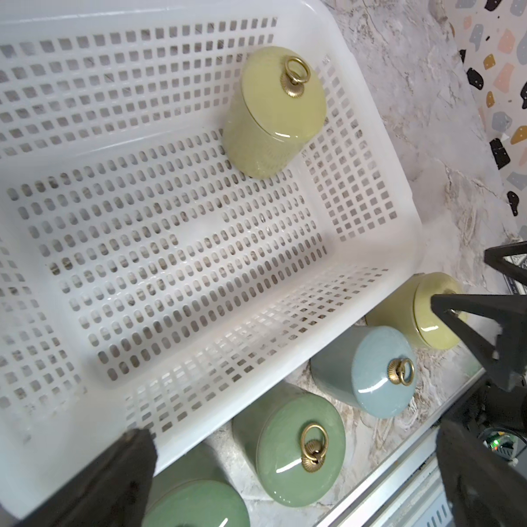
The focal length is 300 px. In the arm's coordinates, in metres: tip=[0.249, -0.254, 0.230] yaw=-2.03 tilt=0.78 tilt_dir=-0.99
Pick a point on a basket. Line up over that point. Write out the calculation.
Basket: at (112, 286)
Where the gripper would land: (211, 377)
Offset right in the image ≈ -0.077 m
Offset up in the image ≈ 0.069 m
Image right, in the arm's axes = (cos(yaw), sin(yaw)) = (cos(-2.03), sin(-2.03)) = (-0.443, -0.896)
Image up, in the arm's axes = (-sin(yaw), cos(yaw)) = (0.896, -0.443)
Move = offset right · image right + offset up · image up = -0.077 · (-0.443, -0.896) + 0.069 · (0.896, -0.443) = (0.096, 0.038) m
New position = tip + move = (0.249, -0.254) + (0.096, 0.038) = (0.345, -0.216) m
Length of the move = √(0.096² + 0.038²) = 0.103 m
Lined up before moving (within 0.02 m)? 0.103 ≥ 0.02, so no
